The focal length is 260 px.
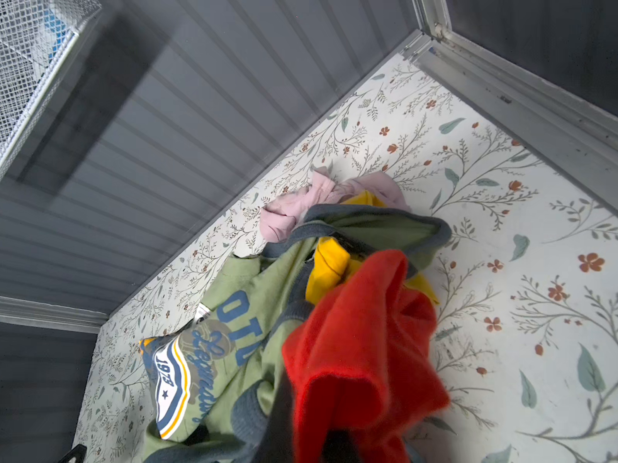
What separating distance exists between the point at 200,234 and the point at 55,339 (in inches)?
21.66

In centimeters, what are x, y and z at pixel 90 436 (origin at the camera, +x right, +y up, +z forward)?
(-52.3, -46.0, 63.1)

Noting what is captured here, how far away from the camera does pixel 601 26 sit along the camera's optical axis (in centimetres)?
24.0

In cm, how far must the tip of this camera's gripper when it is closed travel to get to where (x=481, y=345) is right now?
23.6

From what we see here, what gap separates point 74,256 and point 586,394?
37.20 inches

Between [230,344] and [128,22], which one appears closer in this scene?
[230,344]

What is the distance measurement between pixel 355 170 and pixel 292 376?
383mm

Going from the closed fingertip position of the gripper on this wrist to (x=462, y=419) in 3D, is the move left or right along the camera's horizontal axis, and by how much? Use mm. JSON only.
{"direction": "right", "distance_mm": 142}

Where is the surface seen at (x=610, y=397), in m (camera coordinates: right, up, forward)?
(0.225, -0.116, 0.197)

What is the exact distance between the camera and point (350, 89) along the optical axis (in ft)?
1.788

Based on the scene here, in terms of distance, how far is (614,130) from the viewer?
0.276 m

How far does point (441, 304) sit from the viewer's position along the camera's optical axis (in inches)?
11.21

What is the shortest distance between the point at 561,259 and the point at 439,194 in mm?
131

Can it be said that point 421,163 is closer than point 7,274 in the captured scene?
Yes

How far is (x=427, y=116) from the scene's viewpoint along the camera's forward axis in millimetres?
382

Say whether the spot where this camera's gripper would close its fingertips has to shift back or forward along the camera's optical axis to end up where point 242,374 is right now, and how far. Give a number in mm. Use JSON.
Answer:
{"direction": "forward", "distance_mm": 174}

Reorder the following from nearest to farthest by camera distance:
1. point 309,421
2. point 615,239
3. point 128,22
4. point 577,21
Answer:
1. point 309,421
2. point 615,239
3. point 577,21
4. point 128,22

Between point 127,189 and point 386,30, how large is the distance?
2.030 feet

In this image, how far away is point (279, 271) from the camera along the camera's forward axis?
25.4cm

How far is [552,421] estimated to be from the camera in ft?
0.686

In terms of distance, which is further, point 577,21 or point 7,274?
point 7,274

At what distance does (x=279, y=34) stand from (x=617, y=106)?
0.459 metres

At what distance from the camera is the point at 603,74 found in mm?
269

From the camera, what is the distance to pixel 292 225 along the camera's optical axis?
0.461 metres

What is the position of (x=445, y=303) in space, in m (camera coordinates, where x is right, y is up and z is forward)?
(0.148, -0.072, 0.283)

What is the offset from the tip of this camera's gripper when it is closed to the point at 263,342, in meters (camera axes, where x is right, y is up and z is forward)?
(-0.044, -0.056, 0.168)

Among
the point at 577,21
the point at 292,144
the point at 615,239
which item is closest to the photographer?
the point at 615,239
